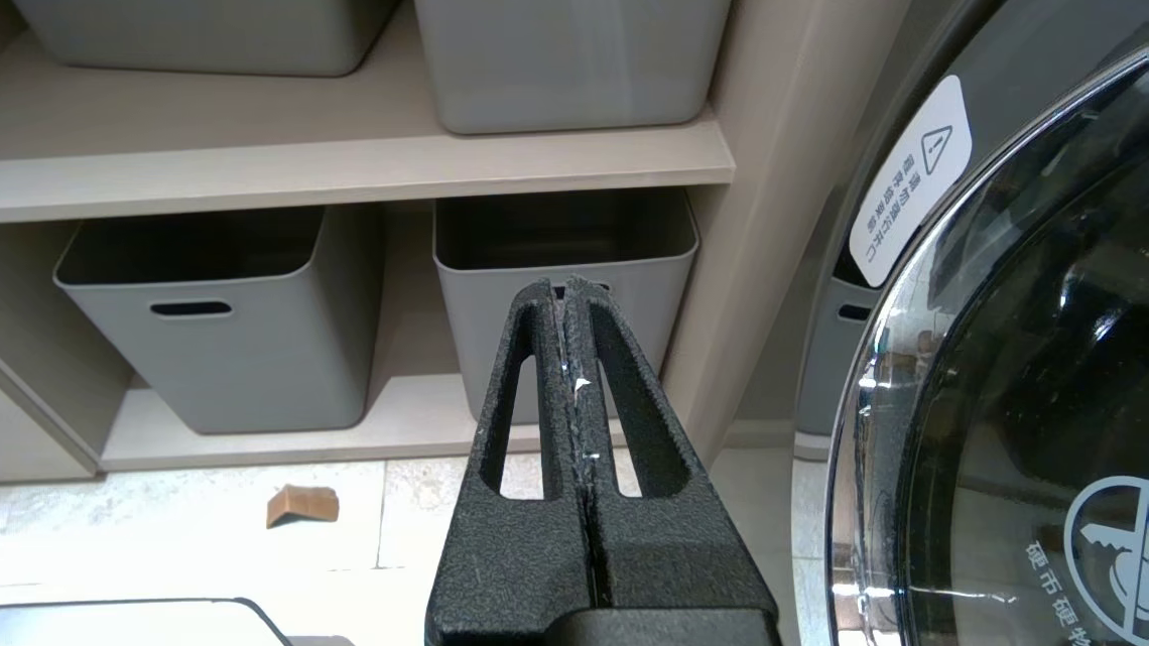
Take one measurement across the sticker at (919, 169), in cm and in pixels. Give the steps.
Real size ≈ 8.8 cm
Opposite edges: (855, 258), (964, 108)
Apparent size = √((964 − 855)² + (258 − 108)²) = 185 px
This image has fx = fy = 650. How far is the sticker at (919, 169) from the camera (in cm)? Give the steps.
Distance = focal length × real size ÷ apparent size = 650 × 8.8 ÷ 185 = 30.9 cm
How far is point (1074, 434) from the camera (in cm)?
23.2
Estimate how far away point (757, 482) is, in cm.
51.5
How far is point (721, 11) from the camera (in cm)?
48.1
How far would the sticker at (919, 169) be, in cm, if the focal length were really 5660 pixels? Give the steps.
Distance = focal length × real size ÷ apparent size = 5660 × 8.8 ÷ 185 = 269.2 cm
